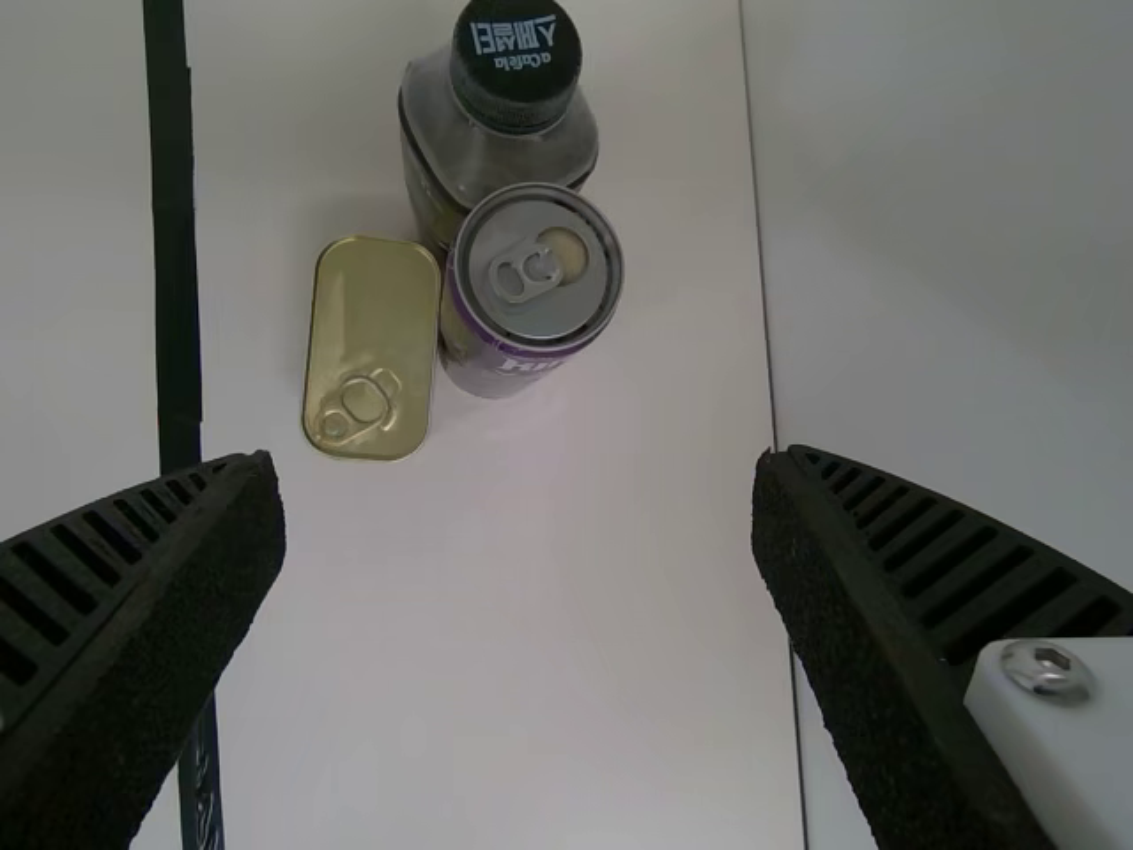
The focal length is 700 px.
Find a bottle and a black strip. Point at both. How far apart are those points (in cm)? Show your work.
Bottle: pixel (493, 110), depth ≈ 21.3 cm
Black strip: pixel (167, 61), depth ≈ 34.3 cm
Offset across the image ≈ 19.6 cm
Depth offset = 34.3 - 21.3 = 13.0 cm
Straight-line distance = sqrt(offset across the image^2 + depth offset^2) = sqrt(19.6^2 + 13.0^2) = 23.5 cm
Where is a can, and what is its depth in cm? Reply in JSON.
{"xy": [533, 275], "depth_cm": 22.0}
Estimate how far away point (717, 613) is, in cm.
38.4
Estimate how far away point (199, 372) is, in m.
0.338
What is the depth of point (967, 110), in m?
0.255
